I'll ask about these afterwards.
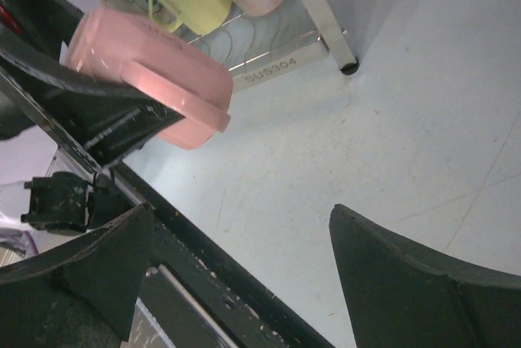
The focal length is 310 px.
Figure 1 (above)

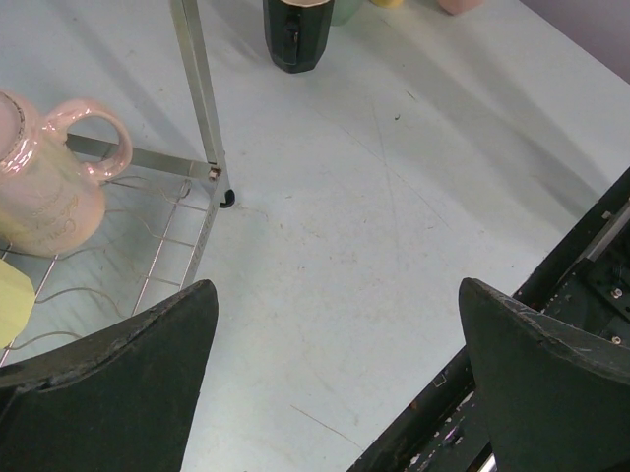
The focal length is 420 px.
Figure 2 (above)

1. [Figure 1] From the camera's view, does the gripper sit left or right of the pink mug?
Right
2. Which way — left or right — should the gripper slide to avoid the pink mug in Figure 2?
Right
